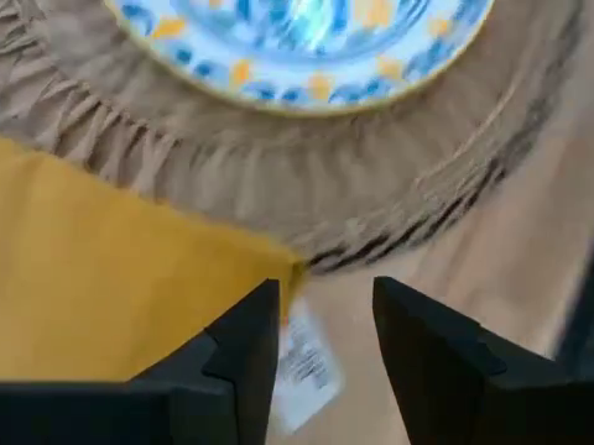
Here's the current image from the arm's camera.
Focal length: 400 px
Aligning the TCP with the cloth at (61, 278) requires a shift to the left.
From the wrist cam's viewpoint, getting the tool on the white tag at (308, 381) means going down.
In the pointing direction, the distance still to close between the jaws and the white tag at (308, 381) is 5.3 cm.
The forward offset of the cloth at (61, 278) from the gripper's fingertips along the tool axis is 4.6 cm.
